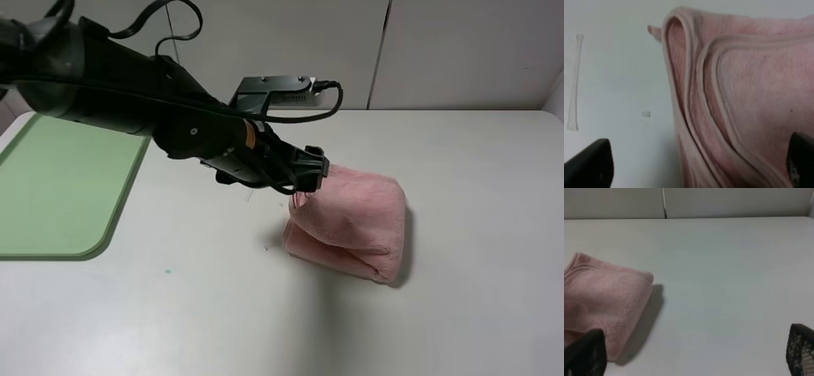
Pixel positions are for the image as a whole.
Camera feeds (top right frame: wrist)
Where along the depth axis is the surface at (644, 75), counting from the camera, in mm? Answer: 180 mm
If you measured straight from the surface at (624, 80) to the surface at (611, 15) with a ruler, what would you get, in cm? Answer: 6.9 cm
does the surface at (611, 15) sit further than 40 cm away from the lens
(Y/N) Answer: N
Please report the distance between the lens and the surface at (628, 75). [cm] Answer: 17.7 cm
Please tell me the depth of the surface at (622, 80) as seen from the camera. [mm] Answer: 175 mm
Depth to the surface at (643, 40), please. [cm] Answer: 19.0 cm
